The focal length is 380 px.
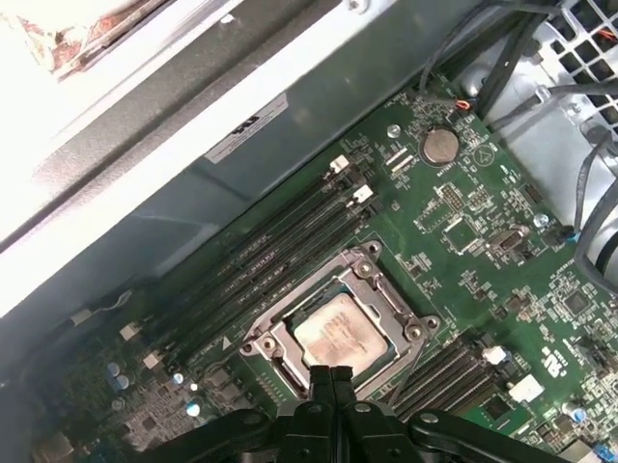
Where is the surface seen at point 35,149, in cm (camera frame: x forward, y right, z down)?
(25.0, -17.9, -5.7)

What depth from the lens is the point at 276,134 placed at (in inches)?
5.57

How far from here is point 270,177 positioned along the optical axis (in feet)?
0.65

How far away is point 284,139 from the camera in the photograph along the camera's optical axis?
0.511 ft

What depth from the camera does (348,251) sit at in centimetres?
21.8

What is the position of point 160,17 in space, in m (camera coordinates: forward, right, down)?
(0.250, -0.096, -0.144)

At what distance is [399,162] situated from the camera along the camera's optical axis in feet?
0.73

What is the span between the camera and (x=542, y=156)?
0.774 ft

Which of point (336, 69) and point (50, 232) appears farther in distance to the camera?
point (336, 69)

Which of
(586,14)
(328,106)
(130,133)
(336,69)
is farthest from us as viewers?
(586,14)

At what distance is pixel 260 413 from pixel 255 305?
0.368ft

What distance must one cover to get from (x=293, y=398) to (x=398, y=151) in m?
0.16

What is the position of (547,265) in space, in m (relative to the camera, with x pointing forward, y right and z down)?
(0.224, 0.141, 0.018)

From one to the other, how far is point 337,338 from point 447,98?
145 mm

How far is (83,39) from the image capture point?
241 millimetres

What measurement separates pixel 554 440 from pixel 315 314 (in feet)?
0.53

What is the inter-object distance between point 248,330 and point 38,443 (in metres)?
0.12

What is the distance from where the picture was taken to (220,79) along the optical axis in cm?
7.5

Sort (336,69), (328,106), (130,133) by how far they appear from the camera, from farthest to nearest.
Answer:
1. (328,106)
2. (336,69)
3. (130,133)

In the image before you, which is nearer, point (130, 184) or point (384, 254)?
point (130, 184)

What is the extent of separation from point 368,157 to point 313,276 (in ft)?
0.25

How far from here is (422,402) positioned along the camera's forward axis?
0.22 meters

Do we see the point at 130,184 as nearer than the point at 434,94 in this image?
Yes
